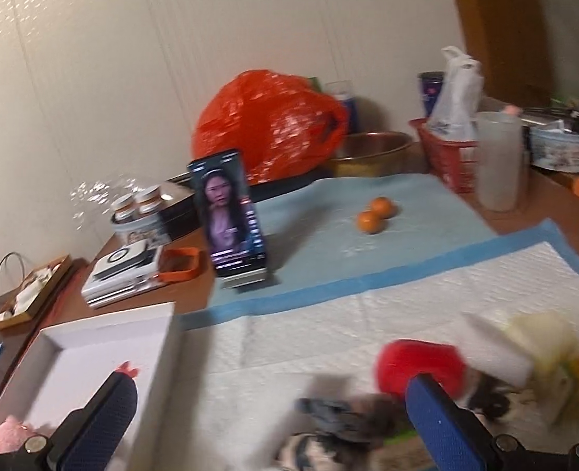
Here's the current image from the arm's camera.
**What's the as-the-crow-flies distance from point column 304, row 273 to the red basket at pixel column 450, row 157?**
31.4 centimeters.

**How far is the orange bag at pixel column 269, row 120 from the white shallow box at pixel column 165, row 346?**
42.7 centimeters.

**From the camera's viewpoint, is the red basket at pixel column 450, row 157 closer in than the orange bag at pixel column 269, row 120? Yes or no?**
Yes.

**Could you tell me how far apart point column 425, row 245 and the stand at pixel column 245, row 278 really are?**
23.9 centimeters.

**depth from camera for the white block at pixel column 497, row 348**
16.3 centimeters.

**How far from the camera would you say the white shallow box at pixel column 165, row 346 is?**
29.6 centimeters.

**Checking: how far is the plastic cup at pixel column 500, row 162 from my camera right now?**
38.4 centimeters.

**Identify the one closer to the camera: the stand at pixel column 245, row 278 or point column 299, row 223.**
The stand at pixel column 245, row 278.

